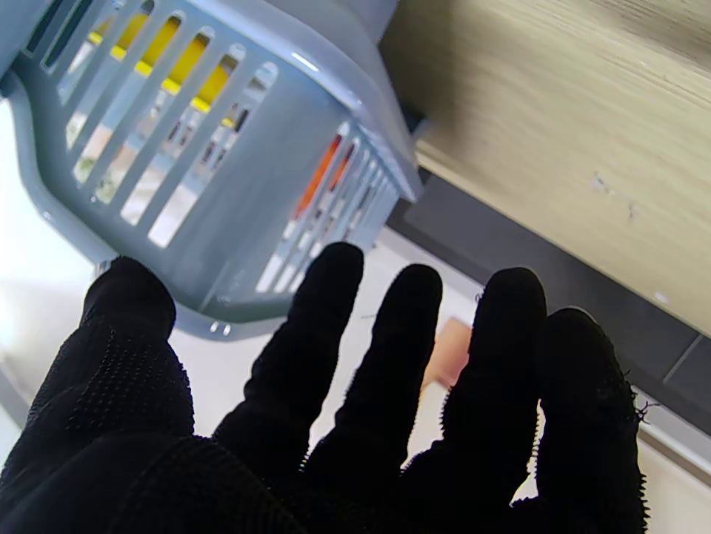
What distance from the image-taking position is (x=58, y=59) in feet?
0.685

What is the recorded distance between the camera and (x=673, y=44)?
14.8cm

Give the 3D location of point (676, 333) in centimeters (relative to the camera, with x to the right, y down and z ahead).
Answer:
(37.3, 7.8, 49.7)

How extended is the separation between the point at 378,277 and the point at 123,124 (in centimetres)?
45.8

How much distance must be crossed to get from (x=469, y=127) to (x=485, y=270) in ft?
0.917

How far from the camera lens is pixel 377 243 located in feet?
2.049

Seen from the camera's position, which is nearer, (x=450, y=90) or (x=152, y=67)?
(x=152, y=67)

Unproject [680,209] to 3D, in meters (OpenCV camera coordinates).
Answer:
(0.188, -0.033, 0.250)

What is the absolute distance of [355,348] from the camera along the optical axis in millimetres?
609

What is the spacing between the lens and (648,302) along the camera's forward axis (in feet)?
1.660

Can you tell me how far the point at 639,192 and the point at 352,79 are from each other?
0.644 feet

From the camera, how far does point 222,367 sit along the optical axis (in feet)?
2.118

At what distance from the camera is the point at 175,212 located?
18.7cm

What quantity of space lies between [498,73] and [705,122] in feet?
0.319

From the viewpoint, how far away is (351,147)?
0.785 feet

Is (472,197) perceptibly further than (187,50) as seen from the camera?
Yes

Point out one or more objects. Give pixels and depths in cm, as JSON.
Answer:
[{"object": "basket wall", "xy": [247, 193], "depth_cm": 18.7}]

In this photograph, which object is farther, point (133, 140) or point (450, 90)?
point (450, 90)
